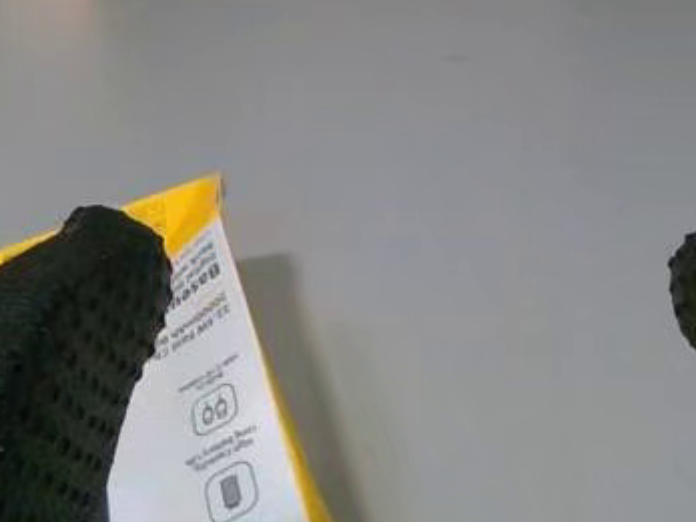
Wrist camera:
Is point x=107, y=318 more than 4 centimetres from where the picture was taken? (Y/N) Y
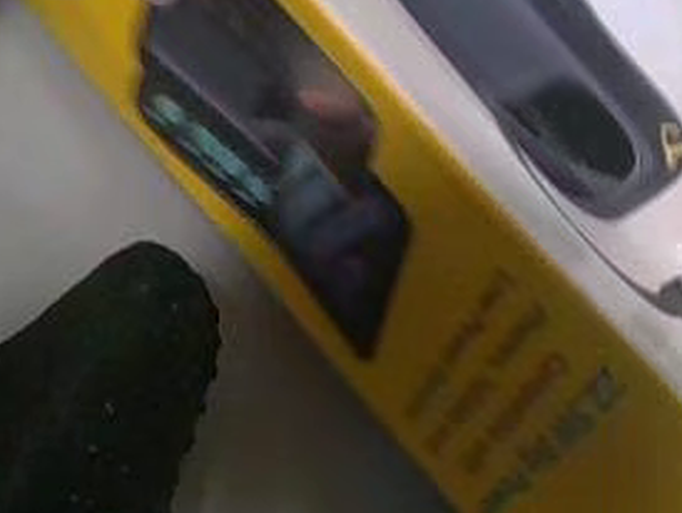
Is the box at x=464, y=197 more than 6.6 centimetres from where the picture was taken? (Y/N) Y
